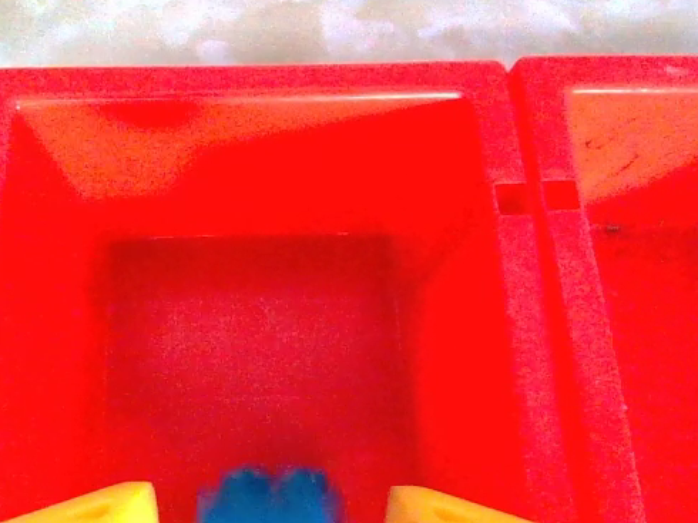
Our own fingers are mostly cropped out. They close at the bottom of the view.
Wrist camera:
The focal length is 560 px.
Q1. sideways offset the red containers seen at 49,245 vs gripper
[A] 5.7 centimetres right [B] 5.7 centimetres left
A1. B

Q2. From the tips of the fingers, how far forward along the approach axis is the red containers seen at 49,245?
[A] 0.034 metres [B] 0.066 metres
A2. B

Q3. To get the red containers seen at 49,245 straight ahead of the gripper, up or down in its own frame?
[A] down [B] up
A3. B

